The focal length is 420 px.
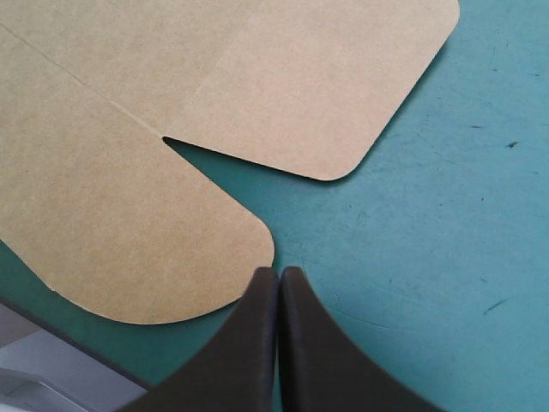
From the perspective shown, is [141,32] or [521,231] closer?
[521,231]

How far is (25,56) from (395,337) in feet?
0.877

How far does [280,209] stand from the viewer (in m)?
0.214

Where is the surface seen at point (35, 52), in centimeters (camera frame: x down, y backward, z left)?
(-8.3, -26.6, 14.8)

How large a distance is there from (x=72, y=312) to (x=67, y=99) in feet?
0.399

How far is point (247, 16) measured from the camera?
0.822ft

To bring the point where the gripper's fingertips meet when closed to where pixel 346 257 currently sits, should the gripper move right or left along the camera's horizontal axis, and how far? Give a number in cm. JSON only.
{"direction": "right", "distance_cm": 3.3}

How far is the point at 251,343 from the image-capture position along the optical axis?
0.080 metres

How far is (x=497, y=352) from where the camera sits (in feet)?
0.595

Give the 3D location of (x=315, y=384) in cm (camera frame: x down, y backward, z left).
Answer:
(3.1, -6.7, -0.7)

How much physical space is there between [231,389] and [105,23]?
25.9 centimetres

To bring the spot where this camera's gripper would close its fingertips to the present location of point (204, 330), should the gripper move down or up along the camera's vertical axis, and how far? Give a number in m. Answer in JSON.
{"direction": "down", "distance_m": 0.037}

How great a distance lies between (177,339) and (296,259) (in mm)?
69

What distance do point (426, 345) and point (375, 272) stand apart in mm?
37

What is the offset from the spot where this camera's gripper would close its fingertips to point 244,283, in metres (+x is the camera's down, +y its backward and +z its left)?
(0.015, -0.083, 0.015)

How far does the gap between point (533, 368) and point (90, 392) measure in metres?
0.200

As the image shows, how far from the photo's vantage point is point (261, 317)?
9.0 cm

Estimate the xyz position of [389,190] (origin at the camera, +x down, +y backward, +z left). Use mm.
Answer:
(2, -208, -57)

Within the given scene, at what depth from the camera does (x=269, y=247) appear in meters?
0.209

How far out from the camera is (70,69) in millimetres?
258

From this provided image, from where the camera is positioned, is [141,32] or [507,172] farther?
[141,32]

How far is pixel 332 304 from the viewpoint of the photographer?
197 mm

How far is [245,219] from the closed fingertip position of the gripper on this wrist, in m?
0.095

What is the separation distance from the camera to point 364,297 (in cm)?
19.6

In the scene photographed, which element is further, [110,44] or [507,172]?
[110,44]
